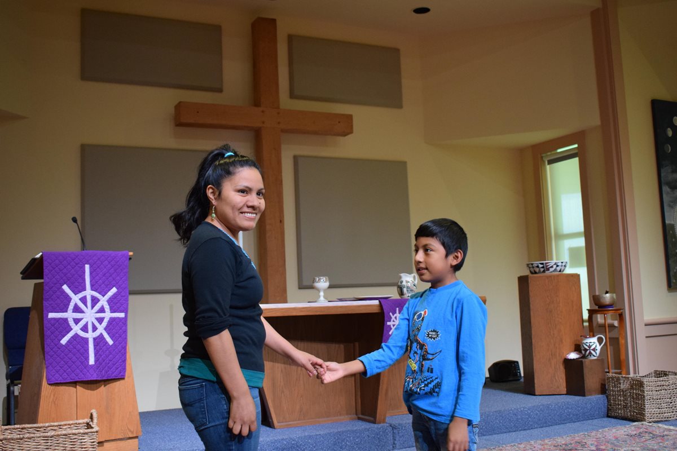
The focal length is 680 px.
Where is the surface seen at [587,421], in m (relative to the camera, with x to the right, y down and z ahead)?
(1.56, 1.23, 4.27)

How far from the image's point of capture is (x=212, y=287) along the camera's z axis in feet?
4.72

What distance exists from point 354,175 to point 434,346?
12.6 ft

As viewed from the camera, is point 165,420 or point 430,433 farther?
point 165,420

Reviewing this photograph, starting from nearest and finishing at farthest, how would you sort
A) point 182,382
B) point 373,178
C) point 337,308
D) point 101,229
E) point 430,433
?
point 182,382, point 430,433, point 337,308, point 101,229, point 373,178

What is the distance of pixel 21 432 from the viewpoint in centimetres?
269

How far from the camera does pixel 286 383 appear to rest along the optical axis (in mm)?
3775

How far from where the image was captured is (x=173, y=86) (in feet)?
16.9

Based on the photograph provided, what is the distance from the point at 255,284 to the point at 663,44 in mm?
4994

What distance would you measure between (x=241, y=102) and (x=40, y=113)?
1476 mm

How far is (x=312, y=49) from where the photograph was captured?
5.64m

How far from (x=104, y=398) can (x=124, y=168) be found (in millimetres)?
2294

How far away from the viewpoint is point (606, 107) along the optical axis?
204 inches

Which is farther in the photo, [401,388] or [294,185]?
[294,185]

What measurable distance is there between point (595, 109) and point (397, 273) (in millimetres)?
2047

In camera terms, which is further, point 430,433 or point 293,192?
point 293,192

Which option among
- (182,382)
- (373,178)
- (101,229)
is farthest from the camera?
(373,178)

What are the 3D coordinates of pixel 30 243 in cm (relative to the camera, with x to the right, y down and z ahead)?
(-208, 12, 461)

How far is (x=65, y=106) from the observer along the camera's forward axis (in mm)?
4809

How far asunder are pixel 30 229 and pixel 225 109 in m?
1.59

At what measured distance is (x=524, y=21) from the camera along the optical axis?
18.4ft

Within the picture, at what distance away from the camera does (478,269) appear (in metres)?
6.11

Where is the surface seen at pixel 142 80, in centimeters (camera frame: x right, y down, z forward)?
(-145, -107, 503)
